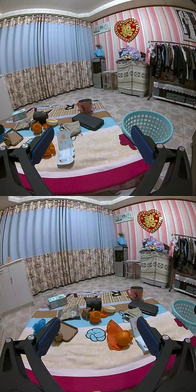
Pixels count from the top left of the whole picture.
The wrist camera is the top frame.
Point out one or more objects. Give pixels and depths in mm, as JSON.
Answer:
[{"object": "teal basket", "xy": [147, 126], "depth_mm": 464}]

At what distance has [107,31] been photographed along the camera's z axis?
2570 mm

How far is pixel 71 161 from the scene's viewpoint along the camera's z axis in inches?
8.35

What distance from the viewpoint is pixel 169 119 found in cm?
109.5

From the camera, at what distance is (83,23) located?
2594 mm

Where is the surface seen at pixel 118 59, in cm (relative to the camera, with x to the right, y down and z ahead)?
(53.8, -97.9, 219.2)

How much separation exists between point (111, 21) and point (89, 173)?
3.516m

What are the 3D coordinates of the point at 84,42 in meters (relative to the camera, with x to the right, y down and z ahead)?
(-0.432, -1.970, 2.851)

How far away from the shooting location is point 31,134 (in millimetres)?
329

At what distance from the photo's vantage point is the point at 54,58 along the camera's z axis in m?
2.288

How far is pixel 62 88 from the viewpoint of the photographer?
2.699 m

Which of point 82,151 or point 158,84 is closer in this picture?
point 82,151

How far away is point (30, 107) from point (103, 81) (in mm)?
2315

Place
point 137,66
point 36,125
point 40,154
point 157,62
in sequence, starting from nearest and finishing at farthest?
point 40,154 → point 36,125 → point 157,62 → point 137,66

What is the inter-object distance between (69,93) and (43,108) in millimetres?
2231

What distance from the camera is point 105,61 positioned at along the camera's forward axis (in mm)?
3001

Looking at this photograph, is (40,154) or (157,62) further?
(157,62)

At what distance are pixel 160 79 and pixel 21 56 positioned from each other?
3.541m
